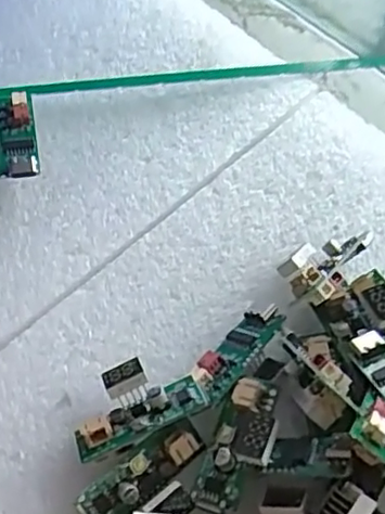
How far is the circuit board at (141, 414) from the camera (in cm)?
19.1
